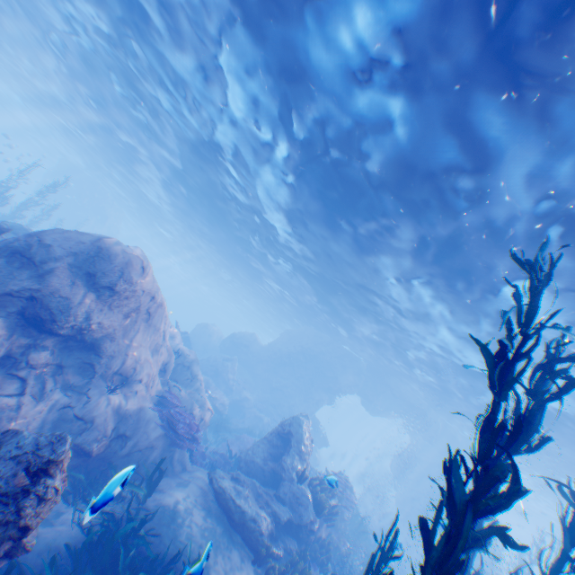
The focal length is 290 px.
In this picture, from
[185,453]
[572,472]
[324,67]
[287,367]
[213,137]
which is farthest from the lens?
[287,367]

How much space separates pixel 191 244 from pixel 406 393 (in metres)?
29.7

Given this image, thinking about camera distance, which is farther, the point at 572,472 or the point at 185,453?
the point at 572,472

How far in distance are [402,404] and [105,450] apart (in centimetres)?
2797

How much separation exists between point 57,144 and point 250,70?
137ft

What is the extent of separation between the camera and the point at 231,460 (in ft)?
46.2

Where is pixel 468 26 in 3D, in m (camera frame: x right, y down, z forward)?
(3.79, -5.46, 6.01)

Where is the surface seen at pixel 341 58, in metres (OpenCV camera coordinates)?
(1.52, -6.39, 8.03)

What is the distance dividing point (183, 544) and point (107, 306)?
22.2 ft

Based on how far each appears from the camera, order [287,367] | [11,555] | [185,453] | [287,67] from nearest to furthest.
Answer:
1. [11,555]
2. [287,67]
3. [185,453]
4. [287,367]

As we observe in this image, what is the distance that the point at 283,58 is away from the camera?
9.09 metres

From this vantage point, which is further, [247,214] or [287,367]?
[287,367]

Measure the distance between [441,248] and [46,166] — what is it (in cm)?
7959

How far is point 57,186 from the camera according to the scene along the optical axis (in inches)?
893

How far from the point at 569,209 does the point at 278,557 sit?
12.8m

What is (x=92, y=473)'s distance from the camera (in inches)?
330

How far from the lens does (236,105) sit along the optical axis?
12.0 m

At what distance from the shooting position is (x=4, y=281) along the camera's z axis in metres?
7.04

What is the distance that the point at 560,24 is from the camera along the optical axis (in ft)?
17.3

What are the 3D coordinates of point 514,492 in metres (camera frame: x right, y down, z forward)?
(2.44, 2.20, 3.09)

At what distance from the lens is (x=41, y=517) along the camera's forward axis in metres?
3.98

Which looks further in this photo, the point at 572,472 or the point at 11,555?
the point at 572,472

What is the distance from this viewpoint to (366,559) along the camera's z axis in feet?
48.2
